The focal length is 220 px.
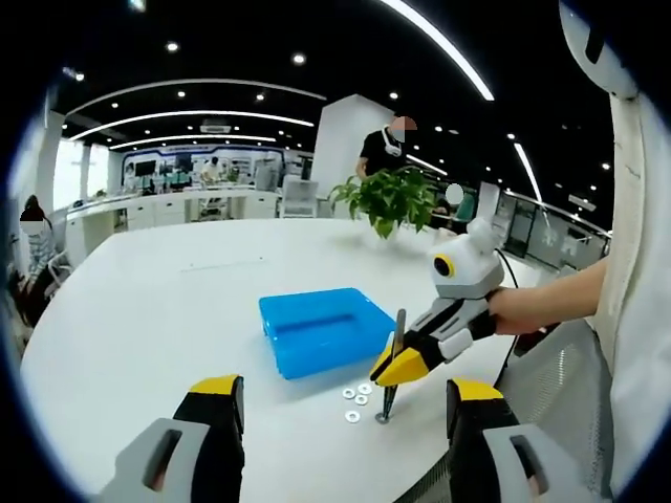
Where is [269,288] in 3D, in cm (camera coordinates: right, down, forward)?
(-16.3, 3.4, 44.3)

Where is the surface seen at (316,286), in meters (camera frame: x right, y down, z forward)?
(-0.071, 0.031, 0.486)

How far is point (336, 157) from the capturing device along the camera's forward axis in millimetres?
3010

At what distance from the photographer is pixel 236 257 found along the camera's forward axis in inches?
22.29

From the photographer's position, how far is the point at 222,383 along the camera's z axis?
0.282ft

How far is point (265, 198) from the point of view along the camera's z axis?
2571 millimetres

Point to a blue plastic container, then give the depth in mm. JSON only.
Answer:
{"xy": [315, 327], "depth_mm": 346}

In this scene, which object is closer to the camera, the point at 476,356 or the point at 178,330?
the point at 178,330

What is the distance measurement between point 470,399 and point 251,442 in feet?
0.655

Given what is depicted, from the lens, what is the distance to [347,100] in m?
2.692

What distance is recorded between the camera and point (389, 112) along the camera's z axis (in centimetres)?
288.4

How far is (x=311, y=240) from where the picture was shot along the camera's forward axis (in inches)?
32.19

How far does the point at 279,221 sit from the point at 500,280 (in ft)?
3.416

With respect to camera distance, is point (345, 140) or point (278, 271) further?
point (345, 140)

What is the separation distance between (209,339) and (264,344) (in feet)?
0.289

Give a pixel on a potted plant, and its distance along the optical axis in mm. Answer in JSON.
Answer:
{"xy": [388, 199], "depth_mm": 678}

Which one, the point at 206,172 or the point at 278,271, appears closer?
the point at 278,271

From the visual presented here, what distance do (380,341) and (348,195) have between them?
0.617 m

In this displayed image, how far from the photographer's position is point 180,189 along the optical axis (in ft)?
12.467
